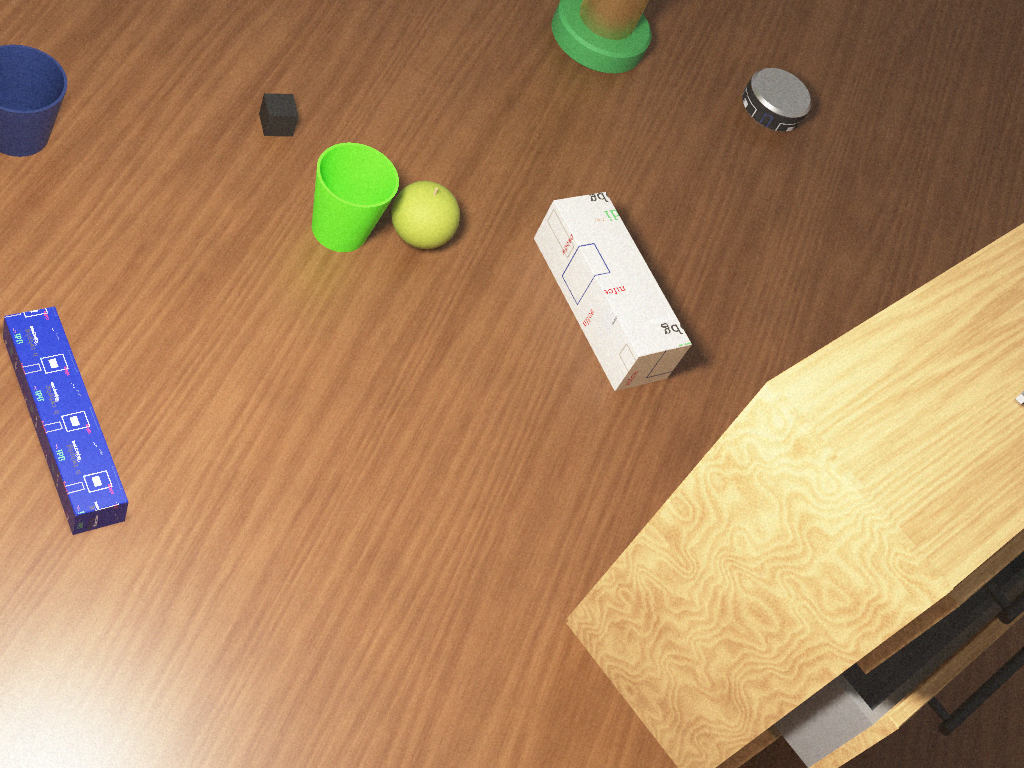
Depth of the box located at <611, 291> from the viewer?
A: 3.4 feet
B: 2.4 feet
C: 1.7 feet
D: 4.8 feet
D
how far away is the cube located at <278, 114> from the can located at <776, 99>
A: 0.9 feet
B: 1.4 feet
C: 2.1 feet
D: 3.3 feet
C
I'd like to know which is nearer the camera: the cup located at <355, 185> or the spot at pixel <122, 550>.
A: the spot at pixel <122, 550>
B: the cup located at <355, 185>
A
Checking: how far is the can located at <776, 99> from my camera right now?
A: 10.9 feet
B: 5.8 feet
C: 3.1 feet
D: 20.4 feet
B
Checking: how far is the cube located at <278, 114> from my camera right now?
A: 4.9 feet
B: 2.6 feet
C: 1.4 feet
A
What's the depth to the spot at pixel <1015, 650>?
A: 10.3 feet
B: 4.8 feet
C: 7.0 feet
B
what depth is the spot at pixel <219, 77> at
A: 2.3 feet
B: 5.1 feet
B
